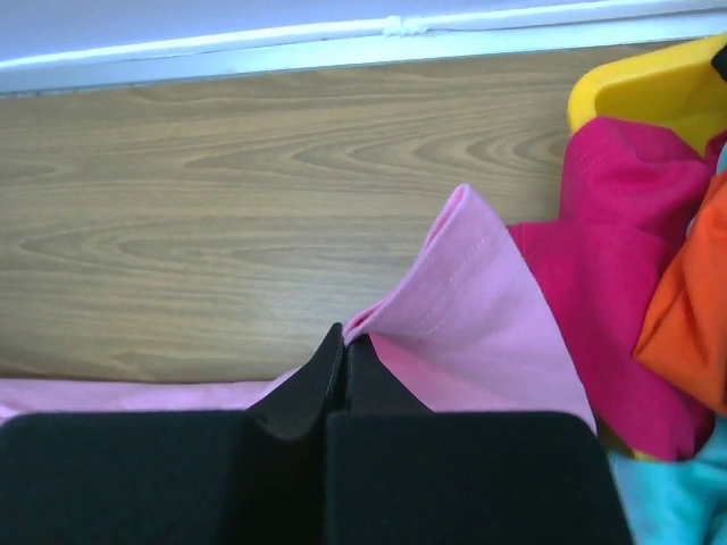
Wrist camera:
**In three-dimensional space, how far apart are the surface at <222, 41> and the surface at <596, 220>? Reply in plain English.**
In the real scene, the surface at <222, 41> and the surface at <596, 220> are separated by 32.5 centimetres, point to point.

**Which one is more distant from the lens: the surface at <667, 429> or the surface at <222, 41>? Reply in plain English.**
Ranking the surface at <667, 429> and the surface at <222, 41> by depth, the farther comes out as the surface at <222, 41>.

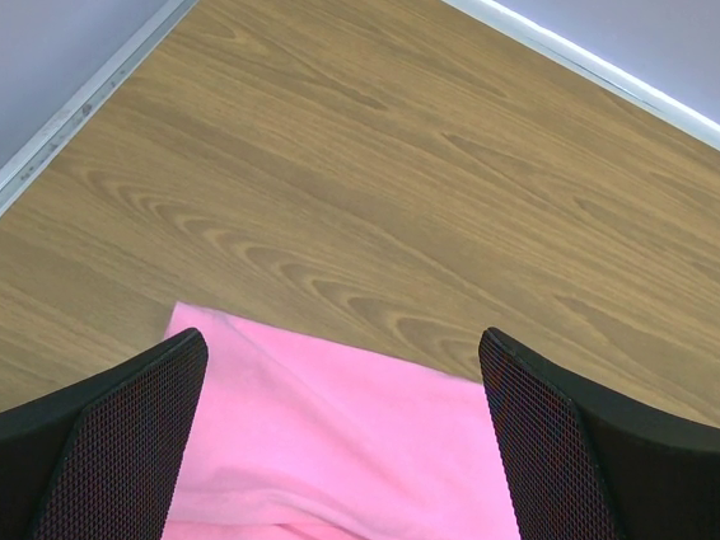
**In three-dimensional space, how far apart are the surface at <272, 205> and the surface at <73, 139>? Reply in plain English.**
In the real scene, the surface at <272, 205> and the surface at <73, 139> are separated by 14.3 centimetres, point to point.

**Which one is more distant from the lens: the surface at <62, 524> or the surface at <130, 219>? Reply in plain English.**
Ranking the surface at <62, 524> and the surface at <130, 219> by depth, the farther comes out as the surface at <130, 219>.

